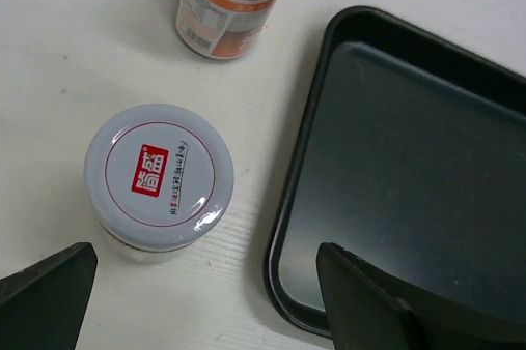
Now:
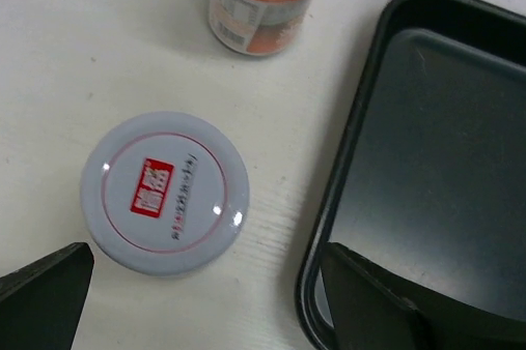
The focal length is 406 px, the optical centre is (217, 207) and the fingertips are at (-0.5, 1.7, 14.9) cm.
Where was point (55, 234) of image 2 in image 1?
[35, 226]
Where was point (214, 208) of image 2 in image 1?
[205, 188]
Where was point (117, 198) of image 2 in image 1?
[119, 179]
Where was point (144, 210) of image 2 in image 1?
[144, 190]
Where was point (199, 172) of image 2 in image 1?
[191, 157]
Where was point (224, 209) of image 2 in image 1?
[213, 190]
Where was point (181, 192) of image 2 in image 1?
[176, 173]
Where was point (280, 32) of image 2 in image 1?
[243, 39]
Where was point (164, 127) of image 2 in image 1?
[158, 117]
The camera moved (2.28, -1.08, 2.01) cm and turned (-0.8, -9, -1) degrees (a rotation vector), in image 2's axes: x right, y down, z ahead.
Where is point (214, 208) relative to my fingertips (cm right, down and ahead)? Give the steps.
In image 1: (205, 188)
Lens distortion: small
Without the rotation = (205, 188) rotated by (0.8, 9, 1) degrees = (269, 182)
Parallax in x = 269 - 214 = 55 px
Pixels from centre = 269 - 217 = 52 px
Depth = (focal length × move right - pixels from centre × move ahead) / parallax = (406 × 2.28 - 52 × 2.01) / 55 = (925.68 - 104.52) / 55 = 821.16 / 55 = 14.9 cm
Right of the camera = (x - centre x) × depth / focal length = (214 - 217) × 14.9 / 406 = -0.1 cm
Down from the camera = (y - centre y) × depth / focal length = (208 - 207) × 14.9 / 406 = 0.0 cm
From the fingertips = (right, down, depth) - fingertips = (-0.1, 0.0, 14.9) - (-0.5, 1.7, 14.9) = (0.4, -1.7, 0.0) cm
Between the fingers? maybe
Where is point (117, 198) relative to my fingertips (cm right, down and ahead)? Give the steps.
In image 1: (119, 179)
Lens distortion: small
Without the rotation = (119, 179) rotated by (0.8, 9, 1) degrees = (185, 173)
Parallax in x = 185 - 117 = 68 px
Pixels from centre = 185 - 217 = -32 px
Depth = (focal length × move right - pixels from centre × move ahead) / parallax = (406 × 2.28 - (-32) × 2.01) / 68 = (925.68 - (-64.32)) / 68 = 990 / 68 = 14.6 cm
Right of the camera = (x - centre x) × depth / focal length = (117 - 217) × 14.6 / 406 = -3.6 cm
Down from the camera = (y - centre y) × depth / focal length = (198 - 207) × 14.6 / 406 = -0.3 cm
From the fingertips = (right, down, depth) - fingertips = (-3.6, -0.3, 14.6) - (-0.5, 1.7, 14.9) = (-3.1, -2.0, -0.3) cm
Between the fingers? maybe
